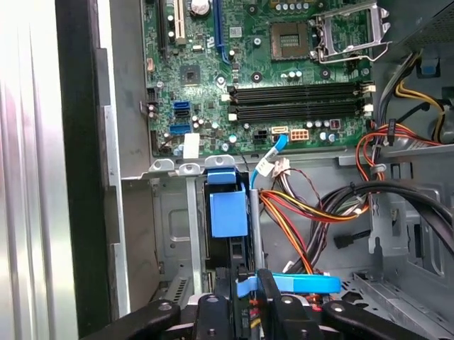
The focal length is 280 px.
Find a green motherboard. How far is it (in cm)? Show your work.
Location: (193, 71)
Edges: (146, 78), (370, 74)
Span in the image = √((370 − 146)² + (78 − 74)²) = 224 px
Real span ≈ 24.4 cm
Distance from the camera = focal length × real span / span in the image = 280 × 24.4 / 224 = 30.5 cm
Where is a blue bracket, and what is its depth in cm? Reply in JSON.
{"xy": [301, 283], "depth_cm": 15.9}
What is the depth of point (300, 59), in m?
0.30
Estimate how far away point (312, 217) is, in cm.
25.2
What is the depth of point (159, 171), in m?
0.16
